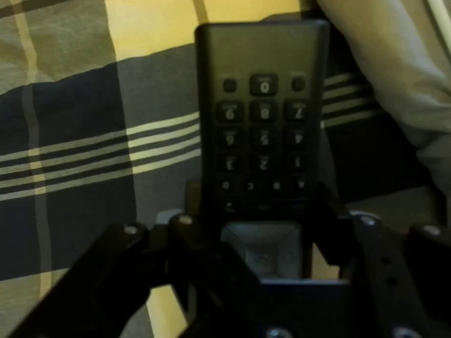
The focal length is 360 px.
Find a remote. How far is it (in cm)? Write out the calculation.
Position in the image: (260, 58)
Edge pixels: (261, 22), (267, 219)
Apparent size = sqrt((267 - 261)**2 + (219 - 22)**2) = 197 px
Physical size ~ 7.6 cm
Depth = focal length * physical size / apparent size = 360 * 7.6 / 197 = 13.9 cm
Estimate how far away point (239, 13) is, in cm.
29.6
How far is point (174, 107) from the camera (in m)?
0.29
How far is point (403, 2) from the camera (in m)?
0.22
